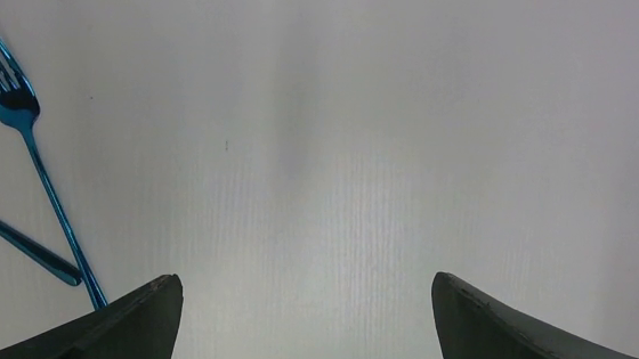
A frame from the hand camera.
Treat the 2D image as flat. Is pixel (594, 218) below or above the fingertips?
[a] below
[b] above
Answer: [b]
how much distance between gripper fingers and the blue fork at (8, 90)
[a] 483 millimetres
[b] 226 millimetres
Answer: [b]
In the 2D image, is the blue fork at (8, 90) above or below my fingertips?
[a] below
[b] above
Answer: [b]
